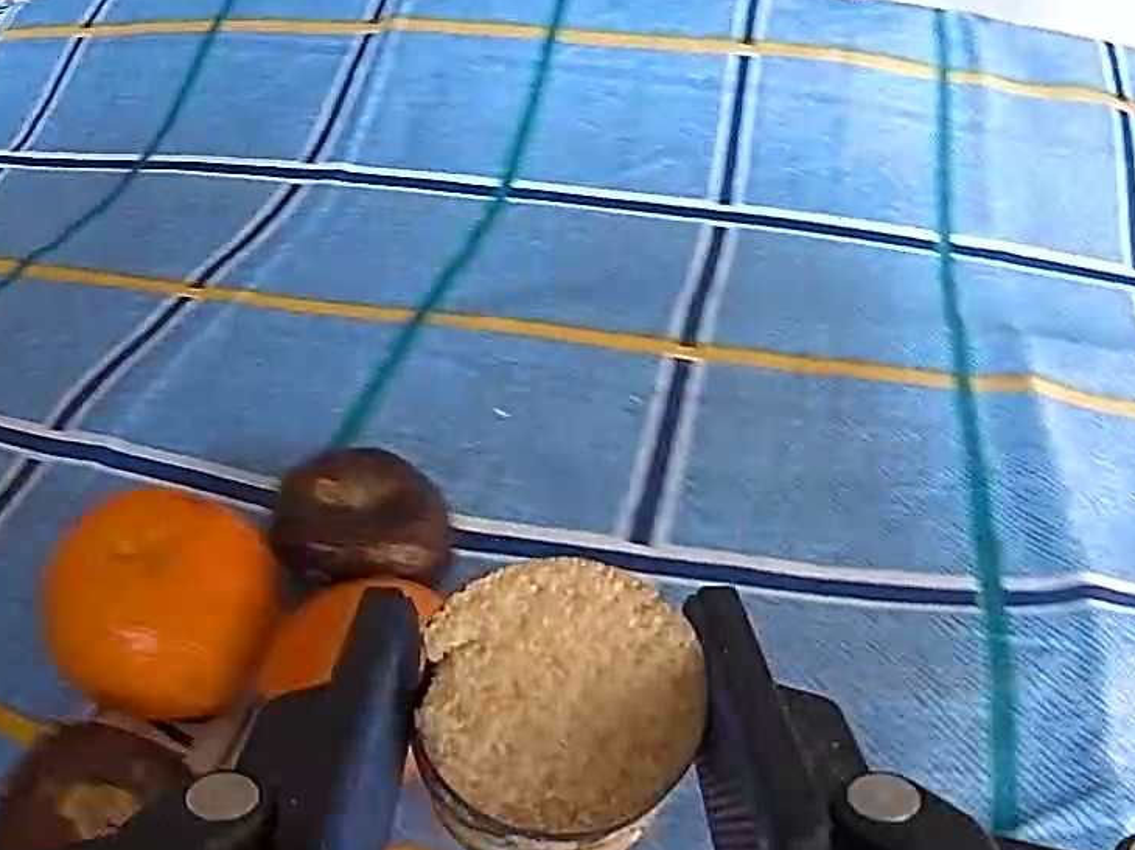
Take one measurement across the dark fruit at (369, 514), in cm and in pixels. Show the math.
Real span ≈ 3.5 cm
Opposite edges: (275, 510), (450, 518)
Span in the image = √((450 − 275)² + (518 − 510)²) = 175 px
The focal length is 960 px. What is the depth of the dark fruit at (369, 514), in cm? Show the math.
Depth = focal length × real span / span in the image = 960 × 3.5 / 175 = 19.2 cm
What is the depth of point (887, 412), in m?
0.238
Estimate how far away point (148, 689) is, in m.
0.153
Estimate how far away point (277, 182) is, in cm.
34.8
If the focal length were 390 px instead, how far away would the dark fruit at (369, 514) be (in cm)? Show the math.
Depth = focal length × real span / span in the image = 390 × 3.5 / 175 = 7.8 cm
